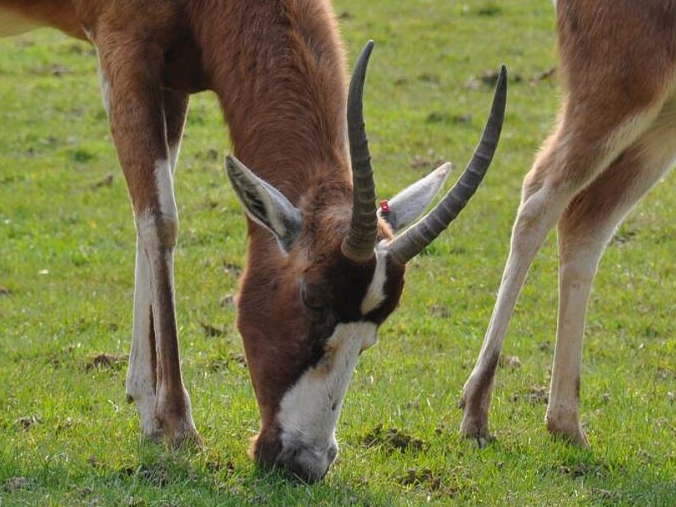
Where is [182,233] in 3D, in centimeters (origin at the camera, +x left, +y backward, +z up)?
(105, -2344, 14)

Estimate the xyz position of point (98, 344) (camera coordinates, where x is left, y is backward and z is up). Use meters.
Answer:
(1.28, -18.67, -0.49)

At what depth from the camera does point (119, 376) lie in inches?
691

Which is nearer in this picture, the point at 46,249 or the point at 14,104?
the point at 46,249

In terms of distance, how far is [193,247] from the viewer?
75.1ft

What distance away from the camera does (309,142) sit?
14789mm

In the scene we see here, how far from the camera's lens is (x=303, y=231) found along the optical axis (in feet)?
47.0

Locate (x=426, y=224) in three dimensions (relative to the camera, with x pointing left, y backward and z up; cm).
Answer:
(-35, -1366, 12)

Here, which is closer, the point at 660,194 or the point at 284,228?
the point at 284,228

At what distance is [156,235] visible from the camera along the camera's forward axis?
15180 mm

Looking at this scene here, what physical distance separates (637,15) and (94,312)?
178 inches

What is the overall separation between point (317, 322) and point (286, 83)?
1331mm

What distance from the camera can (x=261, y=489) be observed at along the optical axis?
13.9m

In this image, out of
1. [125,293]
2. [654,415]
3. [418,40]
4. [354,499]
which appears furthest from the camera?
[418,40]

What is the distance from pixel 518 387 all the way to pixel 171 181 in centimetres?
362

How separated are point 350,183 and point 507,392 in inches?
133

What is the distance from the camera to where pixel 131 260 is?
22046mm

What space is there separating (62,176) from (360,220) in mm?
12287

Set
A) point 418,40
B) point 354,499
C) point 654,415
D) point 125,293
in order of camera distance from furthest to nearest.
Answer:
point 418,40 → point 125,293 → point 654,415 → point 354,499

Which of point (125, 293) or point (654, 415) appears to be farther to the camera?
point (125, 293)

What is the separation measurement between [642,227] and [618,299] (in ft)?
10.6

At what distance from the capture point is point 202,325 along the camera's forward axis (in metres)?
19.6

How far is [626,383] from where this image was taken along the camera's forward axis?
18.6 meters
